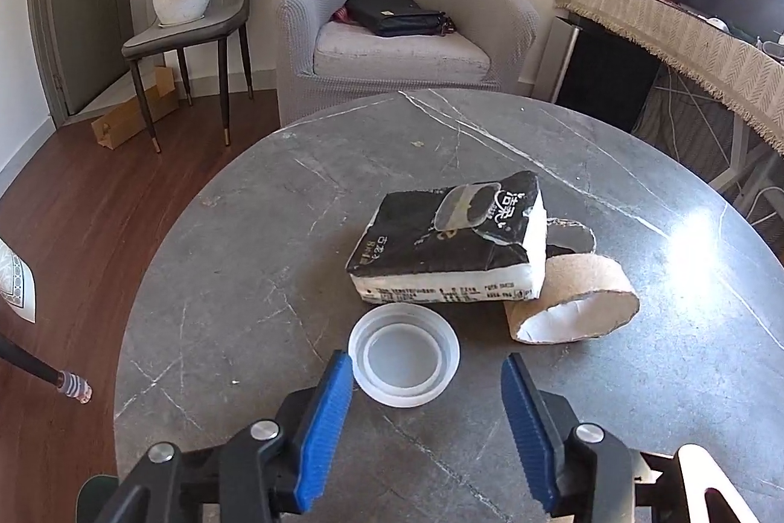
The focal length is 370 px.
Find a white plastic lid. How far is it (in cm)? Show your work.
Pixel: (404, 349)
Endpoints: (404, 303), (404, 407)
Span in the image = 407 − 303 = 104 px
Physical span ≈ 4.0 cm
Depth = focal length × physical span ÷ span in the image = 370 × 4.0 ÷ 104 = 14.2 cm
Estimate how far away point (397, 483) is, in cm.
10.9
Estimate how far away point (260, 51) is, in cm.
124.9
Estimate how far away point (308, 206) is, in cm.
18.9
